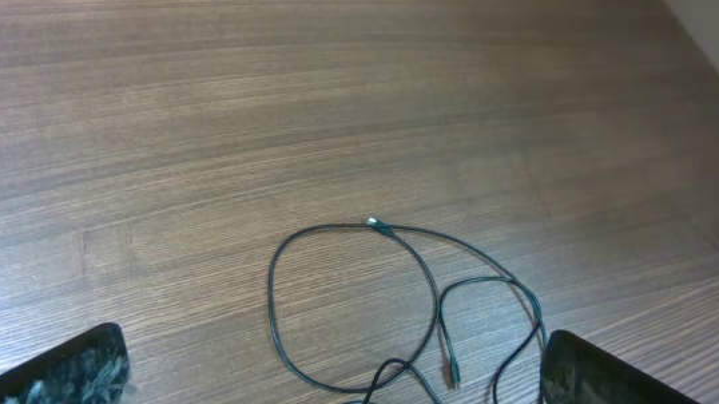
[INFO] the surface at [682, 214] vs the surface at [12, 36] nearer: the surface at [12, 36]
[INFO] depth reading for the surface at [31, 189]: 36.1 cm
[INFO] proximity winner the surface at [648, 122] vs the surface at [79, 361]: the surface at [79, 361]
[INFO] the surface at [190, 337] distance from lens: 35.2 cm
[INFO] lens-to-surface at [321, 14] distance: 54.7 cm
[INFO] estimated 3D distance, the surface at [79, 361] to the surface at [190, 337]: 30.2 cm
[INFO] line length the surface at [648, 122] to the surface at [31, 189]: 77.1 cm
